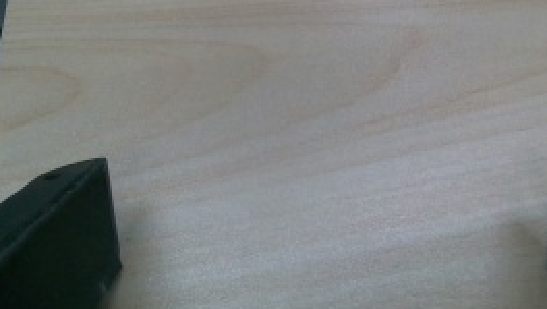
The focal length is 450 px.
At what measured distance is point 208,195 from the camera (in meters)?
0.107

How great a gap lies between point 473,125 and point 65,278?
96mm

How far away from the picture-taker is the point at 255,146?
11.2 cm

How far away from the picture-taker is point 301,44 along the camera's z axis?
0.407 ft

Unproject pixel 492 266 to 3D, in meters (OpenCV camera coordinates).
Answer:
(0.048, 0.025, 0.098)

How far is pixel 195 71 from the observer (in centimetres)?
12.1

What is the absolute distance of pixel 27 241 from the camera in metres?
0.062

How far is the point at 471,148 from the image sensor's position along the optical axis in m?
0.109

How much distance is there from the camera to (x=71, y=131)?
0.115 meters

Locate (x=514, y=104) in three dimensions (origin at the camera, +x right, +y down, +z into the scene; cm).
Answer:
(6.3, -1.3, 11.4)

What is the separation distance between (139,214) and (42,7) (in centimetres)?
7.3

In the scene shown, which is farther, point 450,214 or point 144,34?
point 144,34

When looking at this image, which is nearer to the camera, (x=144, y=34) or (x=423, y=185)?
(x=423, y=185)

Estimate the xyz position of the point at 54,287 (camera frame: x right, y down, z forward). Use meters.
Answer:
(-0.032, 0.019, 0.067)

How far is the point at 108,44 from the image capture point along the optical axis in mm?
126

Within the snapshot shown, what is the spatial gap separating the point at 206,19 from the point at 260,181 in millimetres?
52

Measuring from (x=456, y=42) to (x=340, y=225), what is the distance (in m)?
0.062

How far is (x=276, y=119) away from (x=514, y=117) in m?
0.061

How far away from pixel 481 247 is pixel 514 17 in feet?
0.228

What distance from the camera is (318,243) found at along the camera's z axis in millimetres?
101

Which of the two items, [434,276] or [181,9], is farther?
[181,9]
